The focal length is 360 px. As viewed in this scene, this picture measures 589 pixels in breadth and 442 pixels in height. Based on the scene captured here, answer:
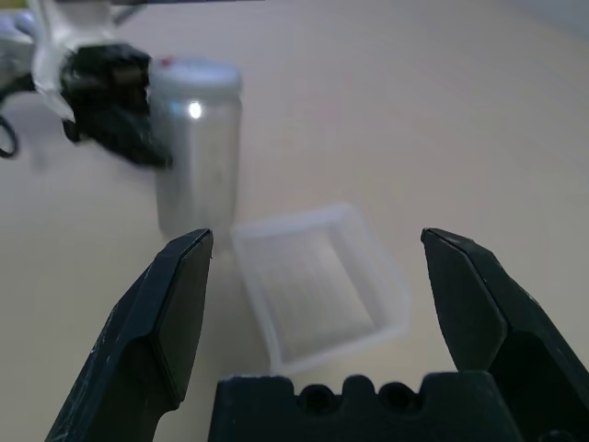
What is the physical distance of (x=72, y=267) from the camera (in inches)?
10.90

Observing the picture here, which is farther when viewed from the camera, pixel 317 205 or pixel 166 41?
pixel 166 41

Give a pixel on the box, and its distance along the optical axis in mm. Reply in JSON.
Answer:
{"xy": [317, 281], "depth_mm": 295}

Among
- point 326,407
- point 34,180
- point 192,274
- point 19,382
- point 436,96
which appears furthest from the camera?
point 436,96

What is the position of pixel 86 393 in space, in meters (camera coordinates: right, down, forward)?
(-0.036, 0.031, 0.064)

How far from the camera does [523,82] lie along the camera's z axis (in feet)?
2.084

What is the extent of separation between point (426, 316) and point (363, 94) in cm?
36.0

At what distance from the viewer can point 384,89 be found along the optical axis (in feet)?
1.803

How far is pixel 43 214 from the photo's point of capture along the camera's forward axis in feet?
1.013

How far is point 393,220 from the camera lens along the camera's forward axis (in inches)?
13.90

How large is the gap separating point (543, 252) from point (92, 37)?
437 mm

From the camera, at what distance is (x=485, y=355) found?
83 mm

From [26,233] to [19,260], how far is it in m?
0.028

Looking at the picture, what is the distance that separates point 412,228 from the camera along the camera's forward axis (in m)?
0.349

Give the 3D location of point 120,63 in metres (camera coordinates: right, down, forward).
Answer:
(-0.118, -0.110, 0.251)

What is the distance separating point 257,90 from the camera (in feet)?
1.647

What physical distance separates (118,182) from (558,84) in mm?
746

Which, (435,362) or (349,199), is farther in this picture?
(349,199)
